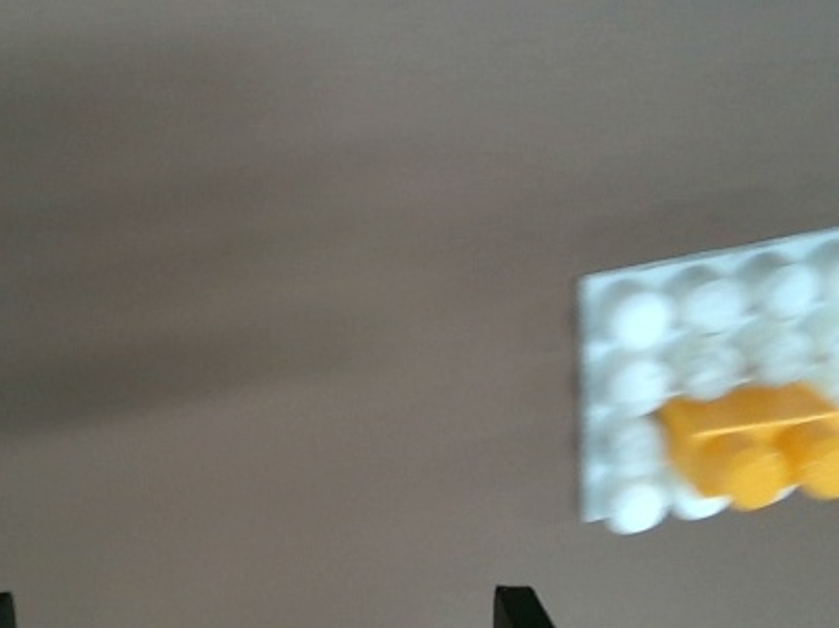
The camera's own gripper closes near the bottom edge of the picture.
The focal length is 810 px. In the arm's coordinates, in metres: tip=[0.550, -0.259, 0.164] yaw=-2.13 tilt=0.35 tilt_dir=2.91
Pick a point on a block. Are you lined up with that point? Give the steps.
Block: pixel (760, 439)
Where the gripper would land: (232, 285)
Gap right in the image ~ 0.207 m
Gap up in the image ~ -0.063 m
Image right, in the arm's axes = (cos(yaw), sin(yaw)) = (cos(-2.13), sin(-2.13)) = (-0.531, -0.848)
Image up, in the arm's axes = (-sin(yaw), cos(yaw)) = (0.848, -0.531)
Move = gap right * image right + gap up * image up = 0.207 * (-0.531, -0.848) + (-0.063) * (0.848, -0.531) = (-0.163, -0.142) m
Target = tip + move = (0.550, -0.259) + (-0.163, -0.142) = (0.387, -0.401) m
Length of the move = sqrt((-0.163)**2 + (-0.142)**2) = 0.216 m
Lined up (within 0.02 m)? 0.216 >= 0.02, so no
